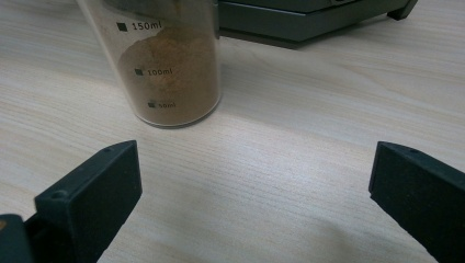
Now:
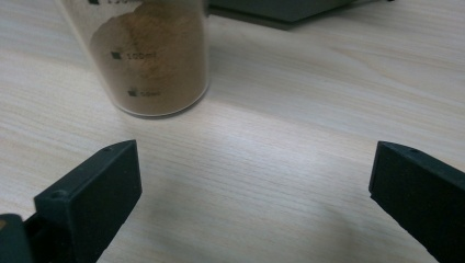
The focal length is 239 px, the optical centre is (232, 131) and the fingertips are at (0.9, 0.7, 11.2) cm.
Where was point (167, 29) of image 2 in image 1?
[183, 49]
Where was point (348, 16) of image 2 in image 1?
[355, 35]
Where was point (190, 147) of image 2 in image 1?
[201, 154]
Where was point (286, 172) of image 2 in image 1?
[289, 179]
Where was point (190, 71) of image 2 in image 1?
[200, 84]
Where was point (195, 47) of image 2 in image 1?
[207, 65]
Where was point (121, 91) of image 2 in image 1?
[141, 103]
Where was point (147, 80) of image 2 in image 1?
[164, 93]
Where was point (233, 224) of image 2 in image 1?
[237, 224]
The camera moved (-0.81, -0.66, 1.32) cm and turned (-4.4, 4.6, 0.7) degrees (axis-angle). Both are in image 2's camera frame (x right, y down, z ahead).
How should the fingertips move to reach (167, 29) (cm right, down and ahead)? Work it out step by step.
Match in image 1: (183, 49)
Lens distortion: small
Without the rotation = (183, 49) rotated by (4.4, -4.6, -0.7) degrees = (160, 27)
Shift in x = 160 - 167 = -7 px, too small to triangulate
Depth by eye ~ 11.9 cm
Right of the camera = (x - centre x) * depth / focal length = (167 - 232) * 11.9 / 239 = -3.2 cm
Down from the camera = (y - centre y) * depth / focal length = (29 - 131) * 11.9 / 239 = -5.1 cm
From the fingertips = (right, down, depth) - fingertips = (-3.2, -5.1, 11.9) - (0.9, 0.7, 11.2) = (-4.1, -5.8, 0.7) cm
If I closed now, would that point be between the fingertips? no
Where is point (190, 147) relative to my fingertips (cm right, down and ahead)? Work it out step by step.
Match in image 1: (201, 154)
Lens distortion: small
Without the rotation = (201, 154) rotated by (4.4, -4.6, -0.7) degrees = (182, 136)
Shift in y = 136 - 147 = -11 px
Pixels from centre = 136 - 131 = 5 px
Depth = (focal length * move down - pixels from centre * move ahead) / shift = (239 * (-0.66) - 5 * 1.32) / (-11) = (-157.74 - 6.6) / (-11) = -164.34 / (-11) = 14.9 cm
Right of the camera = (x - centre x) * depth / focal length = (190 - 232) * 14.9 / 239 = -2.6 cm
Down from the camera = (y - centre y) * depth / focal length = (147 - 131) * 14.9 / 239 = 1.0 cm
From the fingertips = (right, down, depth) - fingertips = (-2.6, 1.0, 14.9) - (0.9, 0.7, 11.2) = (-3.5, 0.3, 3.7) cm
If I closed now, would that point be between the fingertips? no
